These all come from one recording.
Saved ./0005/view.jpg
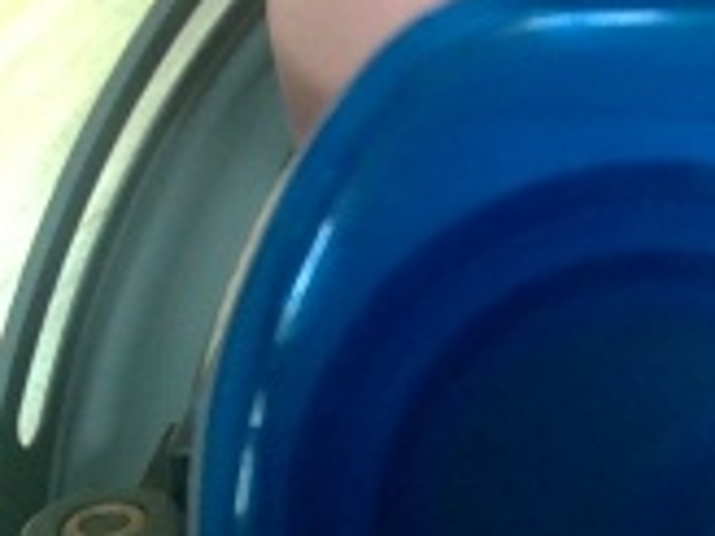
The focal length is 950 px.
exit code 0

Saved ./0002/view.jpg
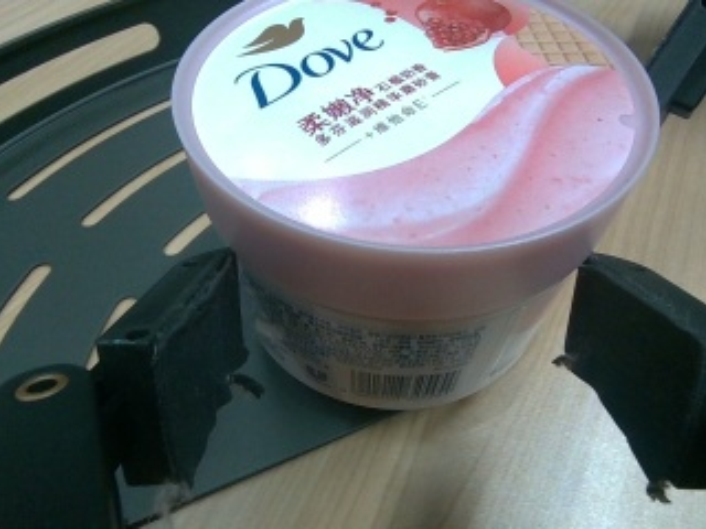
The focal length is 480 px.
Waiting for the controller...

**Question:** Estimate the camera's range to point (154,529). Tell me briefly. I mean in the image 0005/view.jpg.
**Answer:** Looks like 0.079m.

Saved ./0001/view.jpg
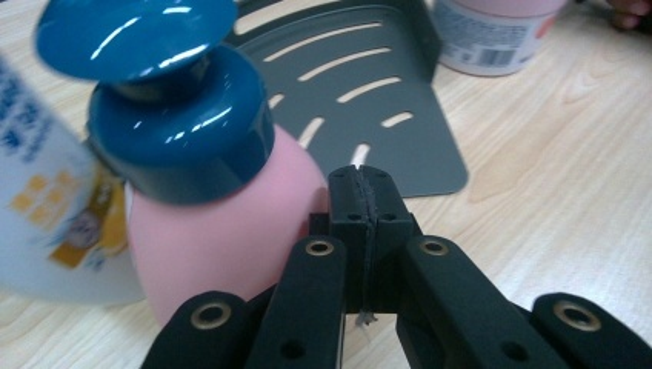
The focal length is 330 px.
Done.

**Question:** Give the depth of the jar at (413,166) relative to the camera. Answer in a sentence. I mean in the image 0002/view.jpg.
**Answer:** It's 0.076m away.

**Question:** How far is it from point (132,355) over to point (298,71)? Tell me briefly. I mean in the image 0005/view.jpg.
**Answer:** approx 0.095m

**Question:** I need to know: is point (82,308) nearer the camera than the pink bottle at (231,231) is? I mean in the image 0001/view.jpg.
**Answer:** No.

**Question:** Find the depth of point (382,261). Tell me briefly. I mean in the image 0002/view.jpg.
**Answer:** Approximately 0.068m.

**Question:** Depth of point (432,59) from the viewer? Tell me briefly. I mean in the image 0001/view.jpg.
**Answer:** 0.256m, roughly.

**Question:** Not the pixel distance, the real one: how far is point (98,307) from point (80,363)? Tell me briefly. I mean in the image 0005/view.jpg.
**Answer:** Straight line: 0.012m.

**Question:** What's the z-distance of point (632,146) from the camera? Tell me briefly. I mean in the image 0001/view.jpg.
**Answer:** Approximately 0.226m.

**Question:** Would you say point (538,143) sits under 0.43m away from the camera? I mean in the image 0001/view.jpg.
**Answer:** Yes.

